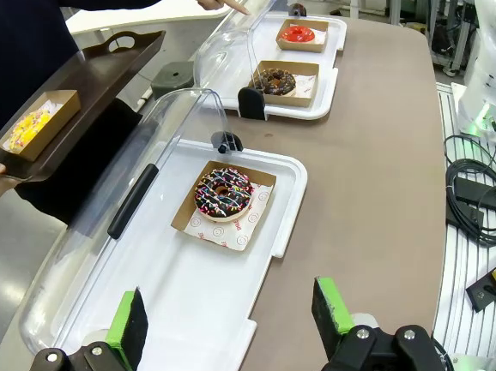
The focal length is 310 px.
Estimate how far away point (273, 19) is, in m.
0.853
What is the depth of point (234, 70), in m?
0.735
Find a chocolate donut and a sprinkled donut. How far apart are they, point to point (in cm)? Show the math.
Chocolate donut: at (275, 80), depth ~ 64.3 cm
Sprinkled donut: at (224, 191), depth ~ 49.6 cm
Difference in the image plane ~ 27.1 cm
Depth difference = 64.3 - 49.6 = 14.7 cm
Distance = sqrt(difference in the image plane**2 + depth difference**2) = sqrt(27.1**2 + 14.7**2) = 30.8 cm
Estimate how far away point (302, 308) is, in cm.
41.1
